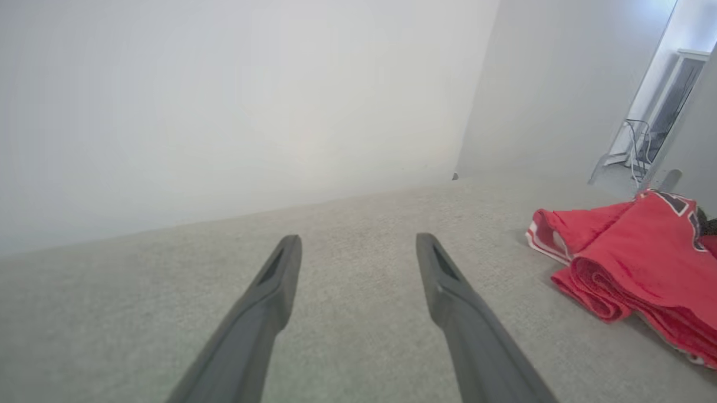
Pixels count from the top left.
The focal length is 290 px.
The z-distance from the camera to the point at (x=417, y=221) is 31.4 cm.
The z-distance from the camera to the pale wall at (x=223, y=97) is 41.0 cm.
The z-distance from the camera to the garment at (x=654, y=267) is 19.9 cm.
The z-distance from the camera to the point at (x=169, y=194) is 42.9 cm.
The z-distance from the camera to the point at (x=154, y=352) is 15.9 cm.
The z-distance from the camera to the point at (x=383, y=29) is 47.4 cm.
